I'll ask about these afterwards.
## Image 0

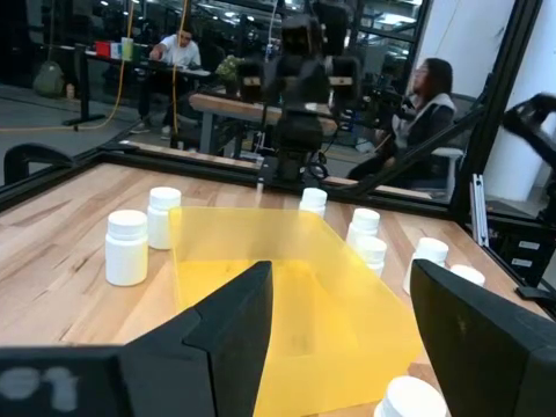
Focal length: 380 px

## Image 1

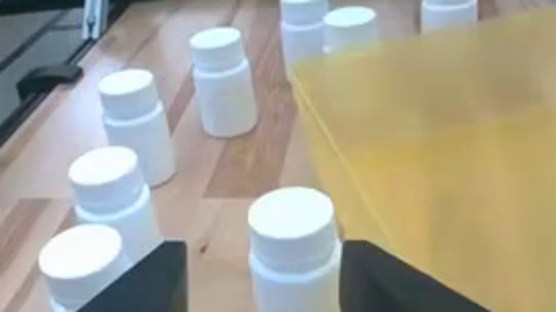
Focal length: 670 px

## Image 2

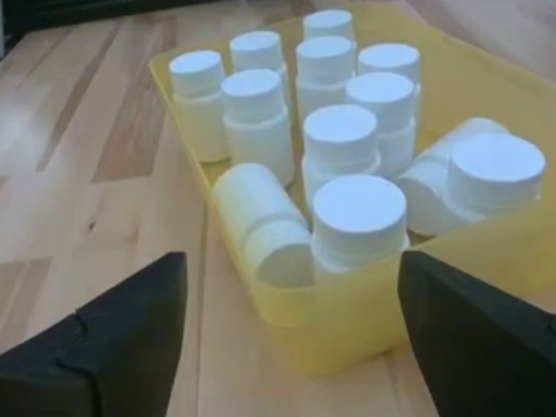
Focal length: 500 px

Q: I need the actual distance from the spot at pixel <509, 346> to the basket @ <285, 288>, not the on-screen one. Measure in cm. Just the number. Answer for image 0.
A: 38.6
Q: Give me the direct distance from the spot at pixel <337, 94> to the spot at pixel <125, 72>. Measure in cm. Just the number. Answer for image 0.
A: 383.4
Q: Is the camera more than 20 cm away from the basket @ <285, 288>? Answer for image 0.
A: Yes
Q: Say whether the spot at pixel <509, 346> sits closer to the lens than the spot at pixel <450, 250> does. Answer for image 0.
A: Yes
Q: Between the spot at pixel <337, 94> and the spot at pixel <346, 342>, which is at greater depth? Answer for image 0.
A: spot at pixel <337, 94>
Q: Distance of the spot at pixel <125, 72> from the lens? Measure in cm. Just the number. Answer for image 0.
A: 383.4
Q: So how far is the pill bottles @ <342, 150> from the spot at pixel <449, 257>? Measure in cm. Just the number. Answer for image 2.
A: 7.5
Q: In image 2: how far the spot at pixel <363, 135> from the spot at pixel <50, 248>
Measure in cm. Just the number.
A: 20.4
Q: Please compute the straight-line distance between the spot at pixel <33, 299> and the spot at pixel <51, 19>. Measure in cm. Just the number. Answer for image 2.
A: 54.8
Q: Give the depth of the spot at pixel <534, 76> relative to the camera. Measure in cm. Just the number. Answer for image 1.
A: 44.6
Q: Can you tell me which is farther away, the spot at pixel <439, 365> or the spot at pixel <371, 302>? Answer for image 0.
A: spot at pixel <371, 302>
